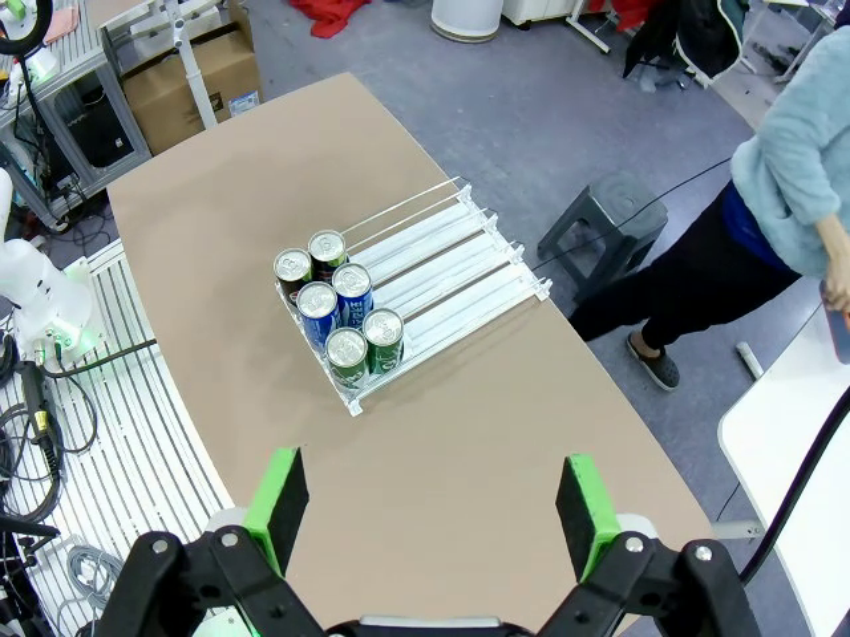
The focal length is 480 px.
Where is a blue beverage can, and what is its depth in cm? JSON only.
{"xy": [352, 284], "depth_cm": 61.0}
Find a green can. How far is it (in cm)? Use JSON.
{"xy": [381, 324], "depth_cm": 59.2}
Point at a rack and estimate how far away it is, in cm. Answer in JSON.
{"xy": [444, 271], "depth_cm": 78.3}
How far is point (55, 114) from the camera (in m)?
1.253
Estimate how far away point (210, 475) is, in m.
0.753
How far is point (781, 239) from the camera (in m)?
0.696
